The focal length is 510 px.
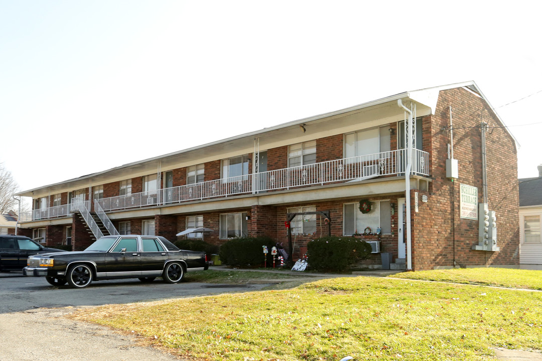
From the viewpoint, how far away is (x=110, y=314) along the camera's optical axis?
8.30 metres

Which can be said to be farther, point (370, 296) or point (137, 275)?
point (137, 275)

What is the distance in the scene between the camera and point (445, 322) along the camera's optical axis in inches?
268

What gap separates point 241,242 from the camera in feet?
61.7

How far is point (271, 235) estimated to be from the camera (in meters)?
20.8

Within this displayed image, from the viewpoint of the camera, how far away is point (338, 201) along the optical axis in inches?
745

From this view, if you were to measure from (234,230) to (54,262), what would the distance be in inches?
469

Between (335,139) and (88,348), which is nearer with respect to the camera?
(88,348)

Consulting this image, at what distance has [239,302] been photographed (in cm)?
920

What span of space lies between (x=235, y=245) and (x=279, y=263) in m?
1.87

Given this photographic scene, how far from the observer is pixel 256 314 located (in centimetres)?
780

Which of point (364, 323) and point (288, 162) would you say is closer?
point (364, 323)

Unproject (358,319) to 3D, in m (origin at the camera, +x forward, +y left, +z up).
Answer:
(7.11, -1.22, -1.95)

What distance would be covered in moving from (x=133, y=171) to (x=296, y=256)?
14.2m

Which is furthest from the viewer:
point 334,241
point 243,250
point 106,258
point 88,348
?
point 243,250

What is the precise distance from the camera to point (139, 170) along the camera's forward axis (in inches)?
1176

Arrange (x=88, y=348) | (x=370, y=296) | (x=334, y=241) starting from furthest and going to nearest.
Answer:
(x=334, y=241)
(x=370, y=296)
(x=88, y=348)

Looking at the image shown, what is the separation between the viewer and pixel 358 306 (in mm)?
8453

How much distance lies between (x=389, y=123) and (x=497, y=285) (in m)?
7.52

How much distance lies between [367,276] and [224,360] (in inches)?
371

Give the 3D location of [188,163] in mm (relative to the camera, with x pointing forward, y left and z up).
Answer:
(26688, 4324, 912)

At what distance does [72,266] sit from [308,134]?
10871mm

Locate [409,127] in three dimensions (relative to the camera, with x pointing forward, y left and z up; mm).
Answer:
(15539, -4242, 1624)
